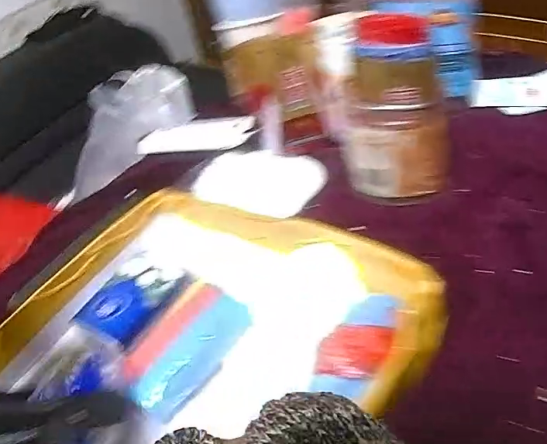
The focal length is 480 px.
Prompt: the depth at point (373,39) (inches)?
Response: 12.0

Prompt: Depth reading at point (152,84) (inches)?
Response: 46.2

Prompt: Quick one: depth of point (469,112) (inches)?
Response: 18.4

